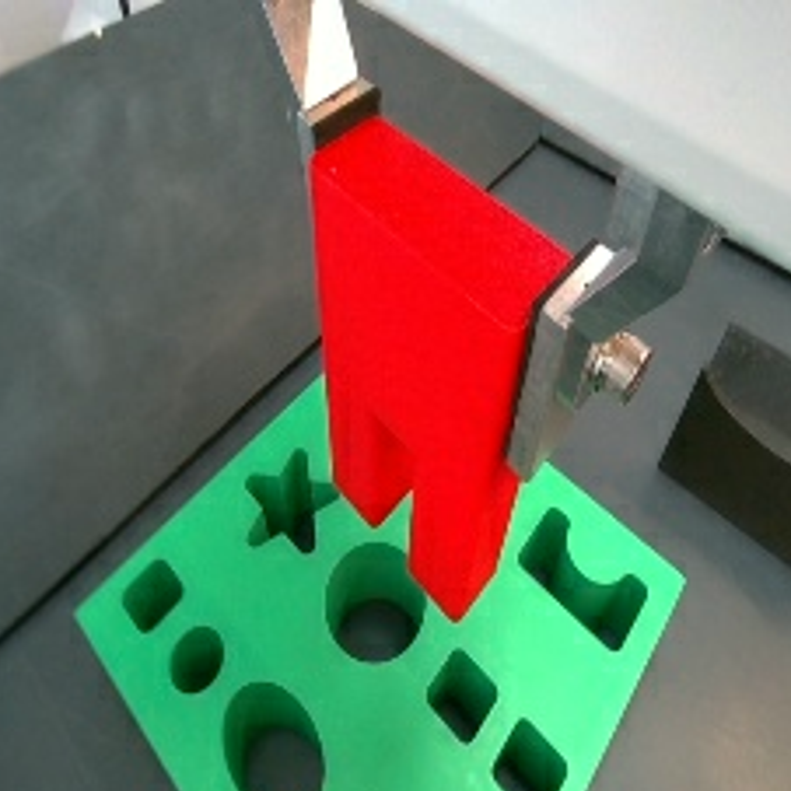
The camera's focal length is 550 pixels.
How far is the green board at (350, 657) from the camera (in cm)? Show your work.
True span ~ 24.3 cm
Endpoints: (134, 554), (592, 774)
Span in the image = sqrt((592 - 134)**2 + (774 - 554)**2) = 508 px
Depth = focal length * true span / span in the image = 550 * 24.3 / 508 = 26.3 cm
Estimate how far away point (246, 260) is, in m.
0.403
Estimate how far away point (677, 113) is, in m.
0.063
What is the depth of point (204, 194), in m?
0.386
